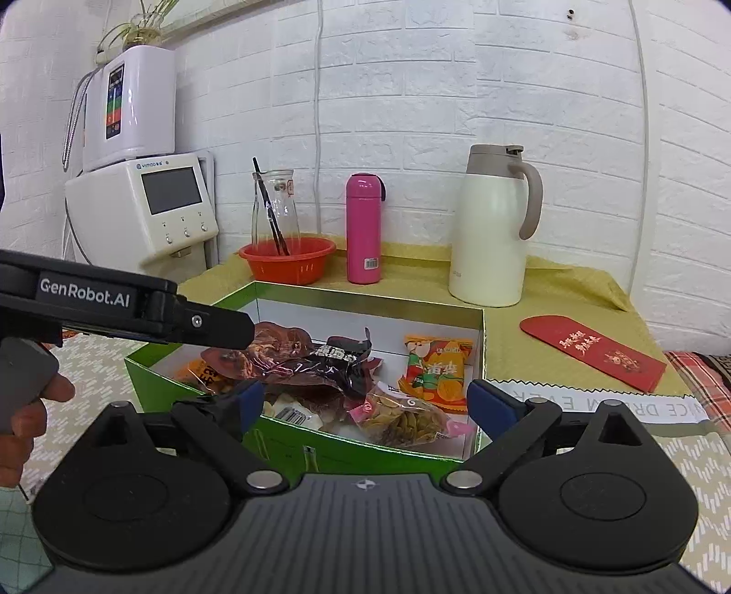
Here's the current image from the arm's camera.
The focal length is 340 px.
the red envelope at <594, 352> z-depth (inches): 14.8
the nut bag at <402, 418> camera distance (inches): 8.7
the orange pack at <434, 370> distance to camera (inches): 12.6
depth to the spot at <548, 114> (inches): 19.7
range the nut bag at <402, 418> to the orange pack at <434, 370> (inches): 4.3
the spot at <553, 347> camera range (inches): 15.8
